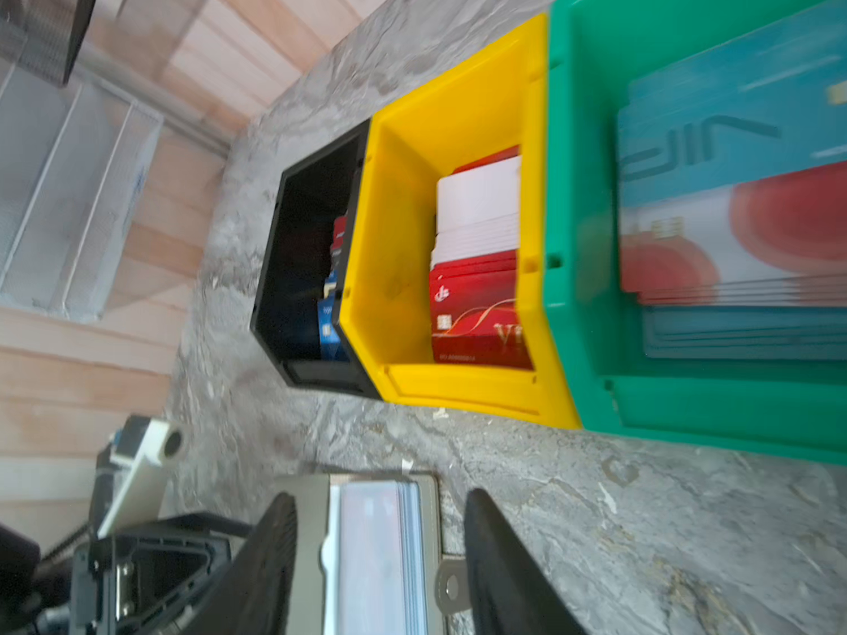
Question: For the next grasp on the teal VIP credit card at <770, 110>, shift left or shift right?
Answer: Right

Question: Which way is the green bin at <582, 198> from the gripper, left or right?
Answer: Right

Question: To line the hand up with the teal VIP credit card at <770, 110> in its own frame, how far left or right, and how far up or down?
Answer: Right by 163mm and up by 81mm

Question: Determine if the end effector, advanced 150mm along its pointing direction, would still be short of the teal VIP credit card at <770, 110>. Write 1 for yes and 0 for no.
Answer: 0

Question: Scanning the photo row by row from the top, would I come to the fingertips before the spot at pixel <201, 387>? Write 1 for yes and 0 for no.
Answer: 0

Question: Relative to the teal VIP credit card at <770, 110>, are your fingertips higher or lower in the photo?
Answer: Lower

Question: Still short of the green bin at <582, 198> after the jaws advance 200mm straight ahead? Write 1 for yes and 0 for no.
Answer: 0

